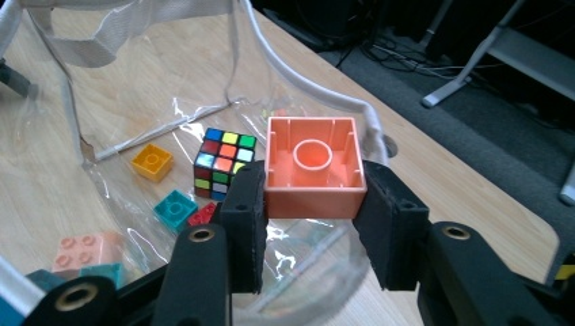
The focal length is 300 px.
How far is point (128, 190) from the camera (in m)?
0.319
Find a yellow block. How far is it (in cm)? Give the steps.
Pixel: (151, 162)
Edges: (141, 150), (166, 175)
Apparent size = √((166 - 141)² + (175 - 150)²) = 35 px
Real size ≈ 3.9 cm
Depth = focal length · real size / apparent size = 300 · 3.9 / 35 = 33.4 cm
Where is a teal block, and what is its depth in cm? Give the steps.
Pixel: (175, 208)
Edges: (164, 222), (189, 197)
Apparent size = √((189 - 164)² + (222 - 197)²) = 35 px
Real size ≈ 3.4 cm
Depth = focal length · real size / apparent size = 300 · 3.4 / 35 = 29.1 cm
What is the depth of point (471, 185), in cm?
42.0
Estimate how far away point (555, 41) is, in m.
1.497
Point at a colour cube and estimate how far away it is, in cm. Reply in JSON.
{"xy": [224, 163], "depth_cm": 29.4}
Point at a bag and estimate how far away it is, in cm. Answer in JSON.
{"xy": [87, 55], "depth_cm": 20.5}
